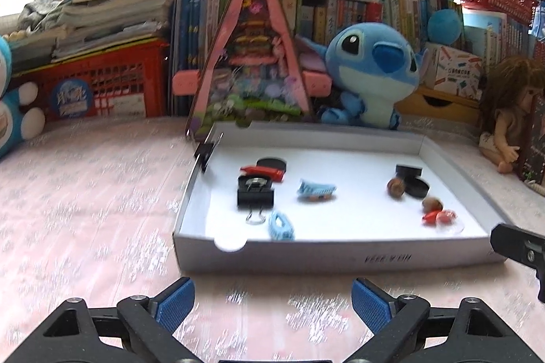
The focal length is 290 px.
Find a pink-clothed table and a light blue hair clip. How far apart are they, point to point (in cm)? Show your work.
Pink-clothed table: at (80, 218), depth ≈ 23.6 cm
Light blue hair clip: at (280, 228), depth ≈ 22.7 cm
Gap across the image ≈ 19.1 cm
Depth gap = 23.6 - 22.7 = 0.9 cm
Total distance = sqrt(gap across the image^2 + depth gap^2) = sqrt(19.1^2 + 0.9^2) = 19.1 cm
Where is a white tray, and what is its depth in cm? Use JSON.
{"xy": [331, 251], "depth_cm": 19.1}
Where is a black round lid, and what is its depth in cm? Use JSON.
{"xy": [273, 163], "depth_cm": 32.7}
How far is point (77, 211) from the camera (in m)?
0.24
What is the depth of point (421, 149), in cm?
39.2
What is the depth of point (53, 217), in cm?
23.4
